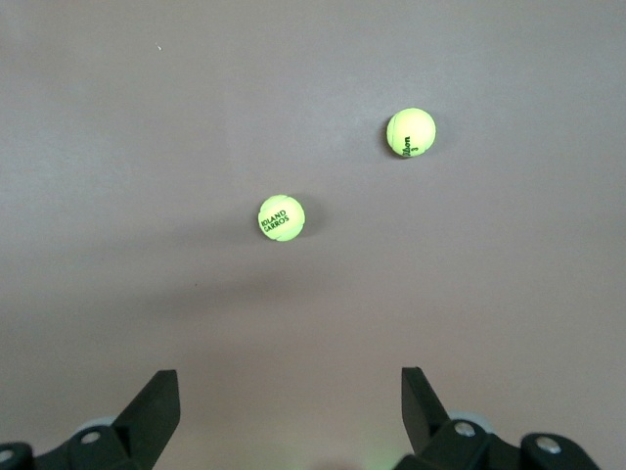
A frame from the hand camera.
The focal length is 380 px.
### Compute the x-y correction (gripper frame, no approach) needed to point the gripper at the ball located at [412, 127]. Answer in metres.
0.147 m right, 0.167 m up

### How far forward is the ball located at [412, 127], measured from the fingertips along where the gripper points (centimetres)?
approx. 37.5 cm

